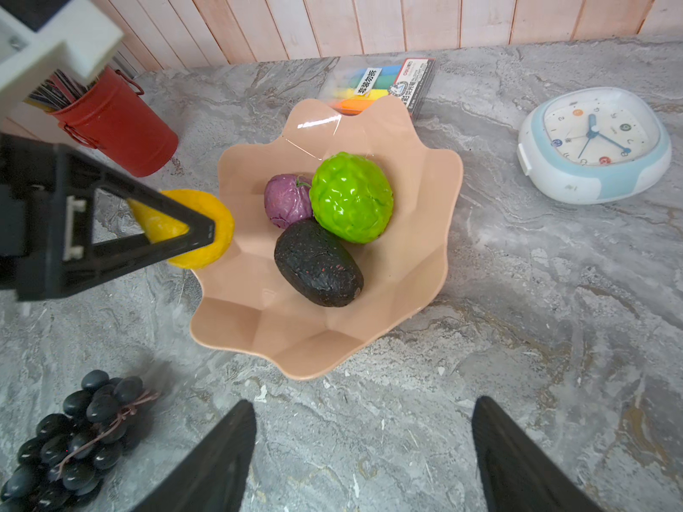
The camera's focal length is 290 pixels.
Input: How far away does the yellow lemon-like fruit seen at [162, 228] sit from the point where this was shot?
Output: Roughly 17.5 cm from the viewpoint.
Input: Would the dark bumpy avocado seen at [319, 267] go between two walls 2 cm apart?
Output: No.
Input: What is the real-world size of the dark bumpy avocado seen at [319, 267] at its longest?
Output: I make the dark bumpy avocado seen at [319, 267] about 8.1 cm.
Input: which of the bright green bumpy fruit seen at [350, 193] and the purple fruit seen at [287, 205] does the camera see from farther away
Output: the purple fruit
Input: Tell me if the bright green bumpy fruit seen at [350, 193] is wider than 9.8 cm.
Output: No.
